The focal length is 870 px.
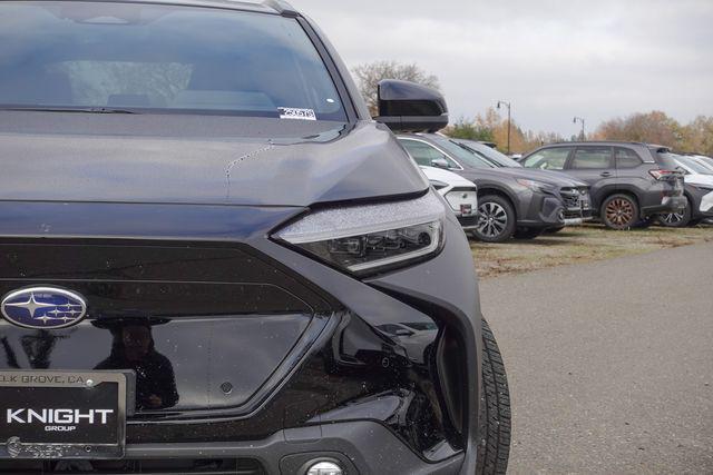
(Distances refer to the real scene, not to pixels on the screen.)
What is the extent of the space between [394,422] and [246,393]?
0.30 metres

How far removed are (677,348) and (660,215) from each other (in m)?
12.3

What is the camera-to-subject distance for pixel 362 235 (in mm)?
1813

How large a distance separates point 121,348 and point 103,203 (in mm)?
286

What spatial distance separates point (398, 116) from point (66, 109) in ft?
4.24

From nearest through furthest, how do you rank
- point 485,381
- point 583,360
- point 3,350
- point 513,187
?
point 3,350, point 485,381, point 583,360, point 513,187

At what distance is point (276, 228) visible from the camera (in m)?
1.73

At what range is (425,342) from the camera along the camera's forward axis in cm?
178

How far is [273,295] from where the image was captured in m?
1.71

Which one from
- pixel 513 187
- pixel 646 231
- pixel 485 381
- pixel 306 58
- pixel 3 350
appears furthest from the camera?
pixel 646 231

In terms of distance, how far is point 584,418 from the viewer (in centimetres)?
392

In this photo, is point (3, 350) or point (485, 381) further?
point (485, 381)

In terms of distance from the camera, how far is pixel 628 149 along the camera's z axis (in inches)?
651

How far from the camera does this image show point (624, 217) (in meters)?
16.2

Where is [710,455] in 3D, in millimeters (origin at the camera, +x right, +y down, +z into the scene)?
(1402, 866, 3445)

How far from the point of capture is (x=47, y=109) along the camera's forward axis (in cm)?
246

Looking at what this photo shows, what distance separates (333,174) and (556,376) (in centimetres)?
311

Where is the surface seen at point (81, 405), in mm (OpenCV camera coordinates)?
(-523, 321, 1656)

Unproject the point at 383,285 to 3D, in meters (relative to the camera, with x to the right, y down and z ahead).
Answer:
(0.06, 0.10, 1.76)

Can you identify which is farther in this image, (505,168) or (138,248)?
(505,168)

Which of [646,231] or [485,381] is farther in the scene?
[646,231]

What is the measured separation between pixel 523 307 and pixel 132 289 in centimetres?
563

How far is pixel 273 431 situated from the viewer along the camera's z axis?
5.56ft
